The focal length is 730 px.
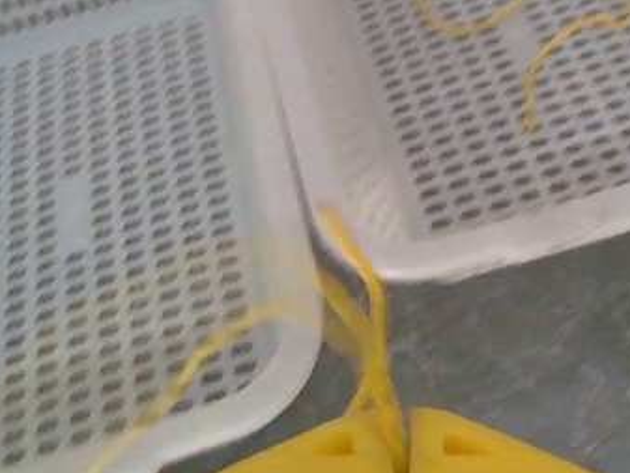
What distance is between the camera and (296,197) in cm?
27.4

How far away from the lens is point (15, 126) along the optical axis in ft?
1.501

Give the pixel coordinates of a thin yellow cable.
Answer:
(365, 328)

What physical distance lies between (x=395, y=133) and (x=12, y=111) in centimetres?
23.7

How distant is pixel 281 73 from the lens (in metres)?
0.302

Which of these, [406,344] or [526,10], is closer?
[406,344]

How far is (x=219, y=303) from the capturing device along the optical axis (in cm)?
37.3

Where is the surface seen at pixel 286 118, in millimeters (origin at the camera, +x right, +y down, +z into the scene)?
(-11, -47, 294)

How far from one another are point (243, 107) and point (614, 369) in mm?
200

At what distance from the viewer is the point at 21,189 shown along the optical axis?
17.05 inches

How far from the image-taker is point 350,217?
0.871 ft

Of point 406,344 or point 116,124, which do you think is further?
point 116,124

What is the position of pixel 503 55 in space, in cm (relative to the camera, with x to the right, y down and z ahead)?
(10.9, -10.5, 40.7)

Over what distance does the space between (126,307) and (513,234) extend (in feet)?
0.702

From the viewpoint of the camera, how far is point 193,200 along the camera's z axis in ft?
1.327

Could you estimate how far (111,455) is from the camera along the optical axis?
0.805 feet

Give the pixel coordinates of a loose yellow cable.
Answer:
(516,8)

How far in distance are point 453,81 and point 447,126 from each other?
33 mm

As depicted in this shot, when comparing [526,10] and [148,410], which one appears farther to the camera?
[526,10]
